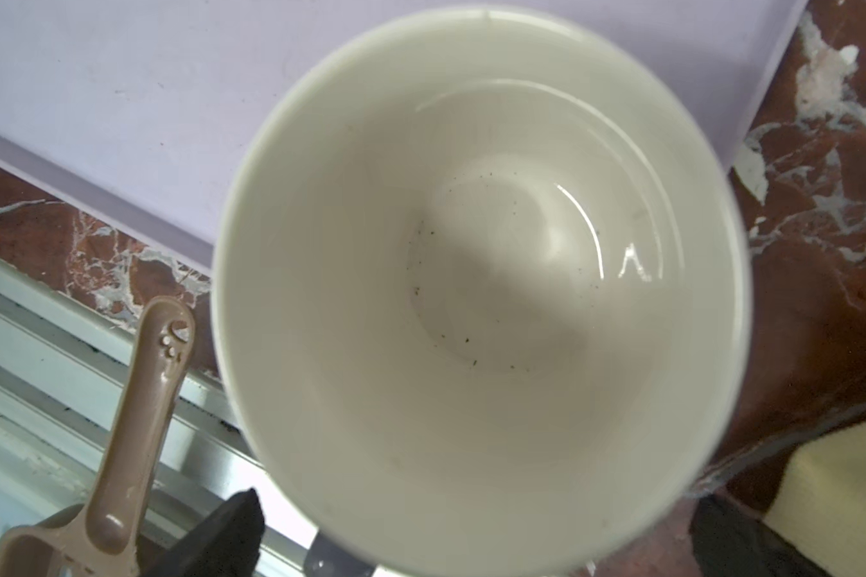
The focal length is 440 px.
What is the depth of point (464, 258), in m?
0.151
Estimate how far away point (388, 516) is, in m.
0.079
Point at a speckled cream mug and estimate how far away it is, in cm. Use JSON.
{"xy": [484, 287], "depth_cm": 15.1}
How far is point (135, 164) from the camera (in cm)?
17.6
